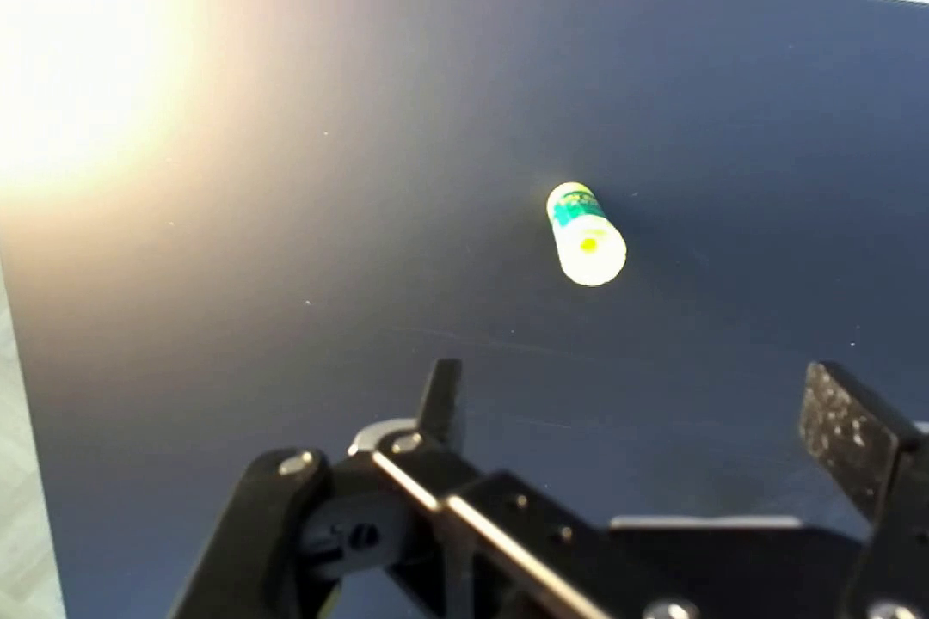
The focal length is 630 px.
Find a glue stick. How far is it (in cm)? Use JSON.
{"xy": [590, 243], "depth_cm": 31.1}
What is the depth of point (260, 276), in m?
0.421
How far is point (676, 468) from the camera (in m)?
0.483
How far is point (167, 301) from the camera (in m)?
0.427
